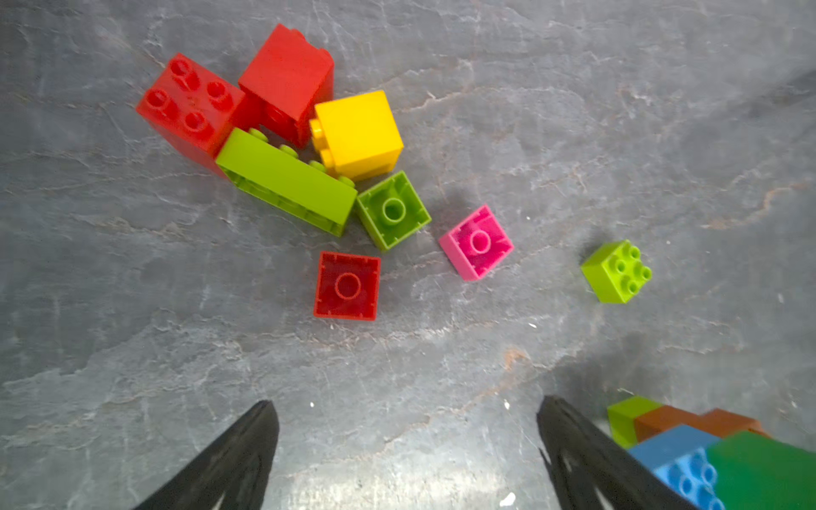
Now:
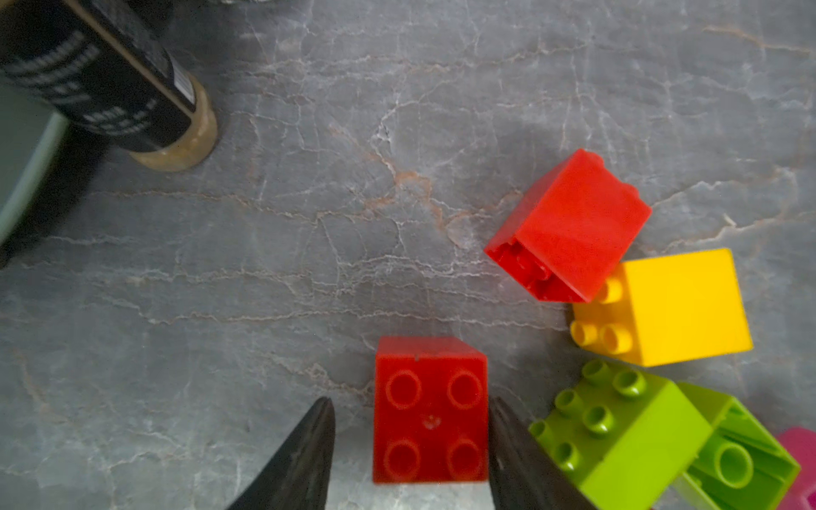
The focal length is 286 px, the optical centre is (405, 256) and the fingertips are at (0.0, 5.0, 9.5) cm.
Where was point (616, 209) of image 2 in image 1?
[309, 68]
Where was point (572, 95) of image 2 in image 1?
[311, 11]
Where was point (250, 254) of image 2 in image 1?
[37, 138]
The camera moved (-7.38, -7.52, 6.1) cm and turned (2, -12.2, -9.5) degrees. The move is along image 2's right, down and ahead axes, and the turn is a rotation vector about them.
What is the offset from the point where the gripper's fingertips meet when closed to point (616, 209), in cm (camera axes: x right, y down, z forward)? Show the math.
In image 1: (309, 68)
Lens distortion: small
With the camera's turn undone = (309, 68) rotated by (-2, 12.2, 9.5) degrees = (403, 81)
Shift in x = 403 - 616 = -213 px
Pixels from centre = 403 - 405 = -2 px
Depth = (focal length × move right - pixels from centre × move ahead) / shift = (286 × (-7.38) - (-2) × 6.1) / (-213) = (-2110.68 - (-12.2)) / (-213) = -2098.48 / (-213) = 9.9 cm
Right of the camera = (x - centre x) × depth / focal length = (616 - 405) × 9.9 / 286 = 7.3 cm
Down from the camera = (y - centre y) × depth / focal length = (209 - 256) × 9.9 / 286 = -1.6 cm
Offset = (right, down, depth) - fingertips = (7.3, -1.6, 9.9) - (0.0, 5.0, 9.5) = (7.3, -6.6, 0.4) cm
Would the fingertips close on that exact spot? no
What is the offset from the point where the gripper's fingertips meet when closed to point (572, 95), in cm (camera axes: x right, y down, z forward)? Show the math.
In image 1: (311, 11)
Lens distortion: small
With the camera's turn undone = (311, 11) rotated by (-2, 12.2, 9.5) degrees = (414, 28)
Shift in x = 414 - 572 = -158 px
Pixels from centre = 414 - 405 = 9 px
Depth = (focal length × move right - pixels from centre × move ahead) / shift = (286 × (-7.38) - 9 × 6.1) / (-158) = (-2110.68 - 54.9) / (-158) = -2165.58 / (-158) = 13.7 cm
Right of the camera ≈ 8.0 cm
Down from the camera ≈ -7.2 cm
Offset = (right, down, depth) - fingertips = (8.0, -7.2, 13.7) - (0.0, 5.0, 9.5) = (8.0, -12.2, 4.2) cm
Would the fingertips close on that exact spot? no
